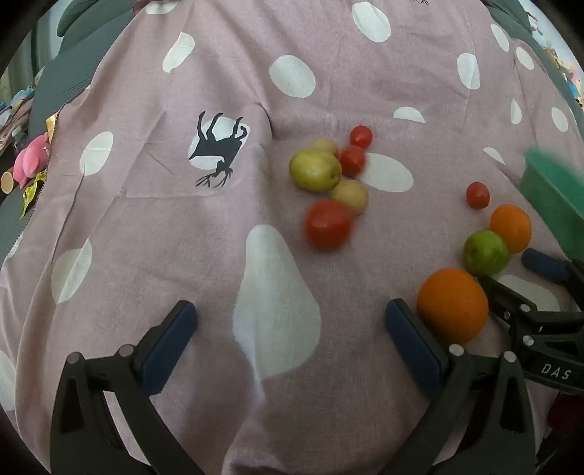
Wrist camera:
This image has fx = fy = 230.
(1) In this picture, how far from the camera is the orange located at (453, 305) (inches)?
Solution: 3.0 in.
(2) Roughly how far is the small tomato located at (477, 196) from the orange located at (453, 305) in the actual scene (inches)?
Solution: 5.8 in.
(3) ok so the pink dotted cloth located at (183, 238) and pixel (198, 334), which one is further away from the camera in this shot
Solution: The pink dotted cloth located at (183, 238).
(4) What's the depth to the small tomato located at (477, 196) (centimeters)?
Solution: 15.5 cm.
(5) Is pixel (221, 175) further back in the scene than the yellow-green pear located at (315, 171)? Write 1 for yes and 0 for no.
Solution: 1
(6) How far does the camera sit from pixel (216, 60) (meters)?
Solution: 0.210 m.
